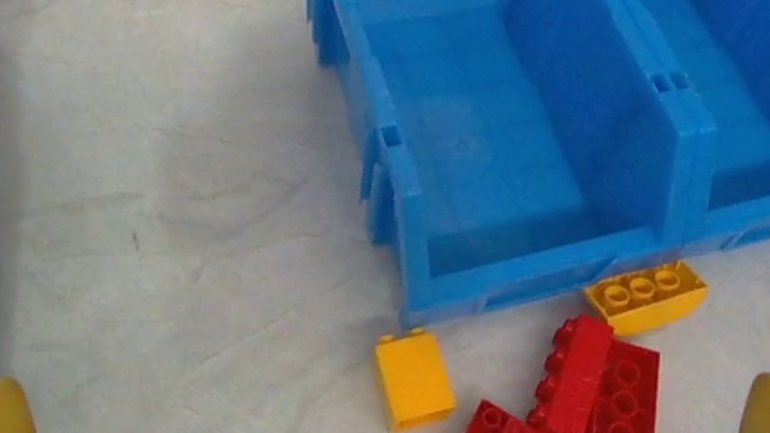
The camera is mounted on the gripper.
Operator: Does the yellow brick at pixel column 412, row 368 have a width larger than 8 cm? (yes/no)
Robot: no
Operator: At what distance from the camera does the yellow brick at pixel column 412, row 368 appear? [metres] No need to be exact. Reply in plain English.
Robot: The depth of the yellow brick at pixel column 412, row 368 is 0.35 m.
